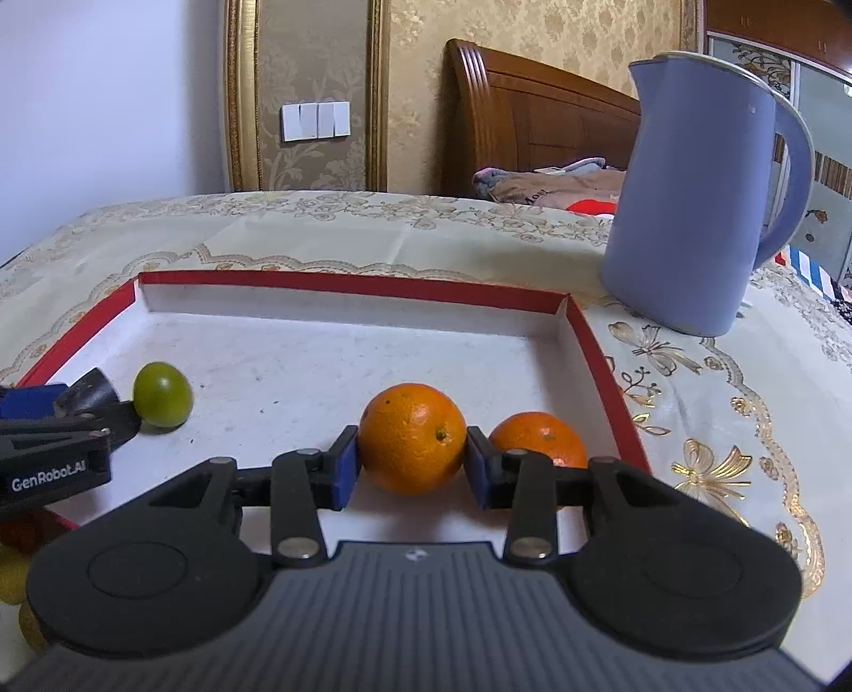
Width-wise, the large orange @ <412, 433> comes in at 3.4 cm.
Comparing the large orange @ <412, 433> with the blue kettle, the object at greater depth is the blue kettle.
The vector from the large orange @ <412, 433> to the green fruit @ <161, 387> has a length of 12.5 cm.
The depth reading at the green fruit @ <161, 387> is 15.8 cm.
